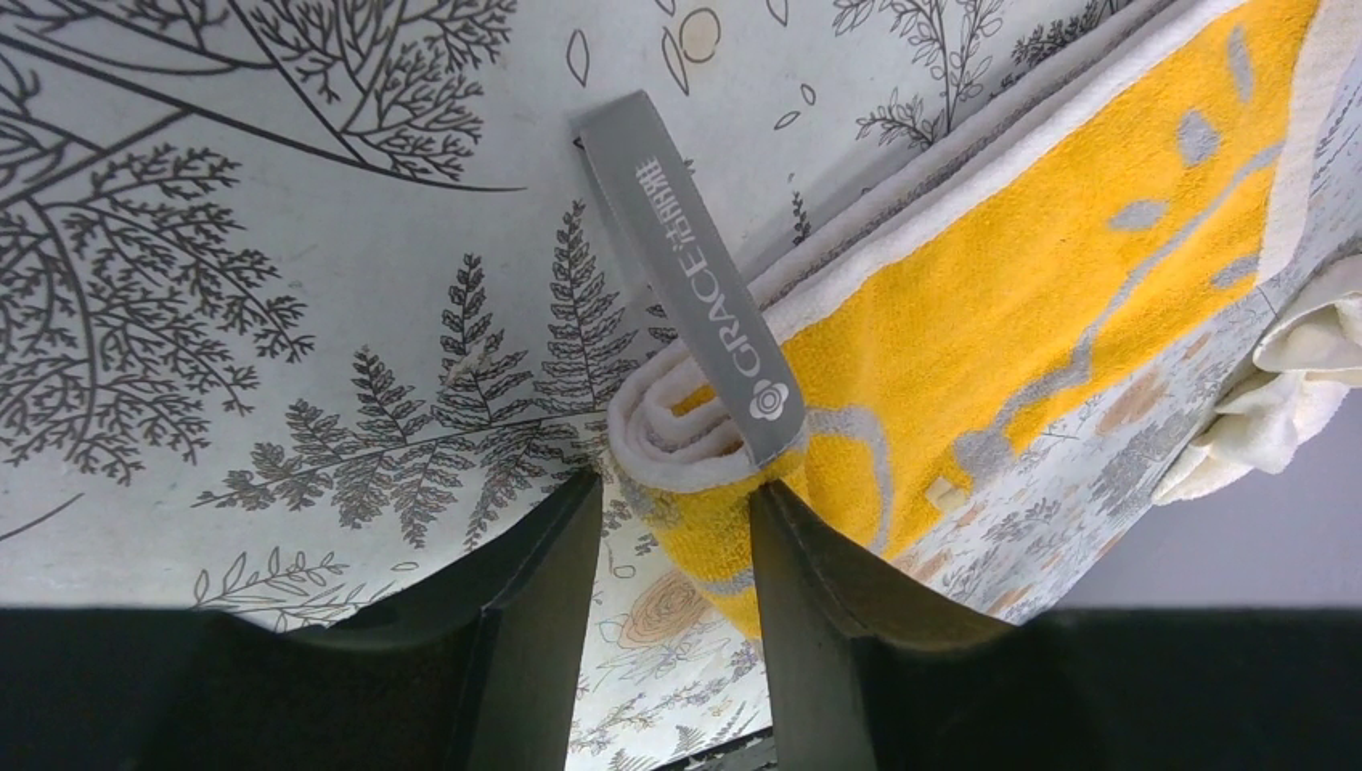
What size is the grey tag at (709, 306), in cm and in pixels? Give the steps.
True span ~ 6.3 cm
Edge pixels: (607, 108), (783, 449)
Apparent span = sqrt((783 - 607)**2 + (449 - 108)**2) = 384 px
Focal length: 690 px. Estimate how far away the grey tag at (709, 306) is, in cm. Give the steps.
Depth = focal length * true span / apparent span = 690 * 6.3 / 384 = 11.3 cm
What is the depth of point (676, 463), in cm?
13.0
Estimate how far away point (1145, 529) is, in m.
0.713
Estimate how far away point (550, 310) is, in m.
0.115
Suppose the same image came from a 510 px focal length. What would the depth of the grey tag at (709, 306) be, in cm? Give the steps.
Depth = focal length * true span / apparent span = 510 * 6.3 / 384 = 8.4 cm
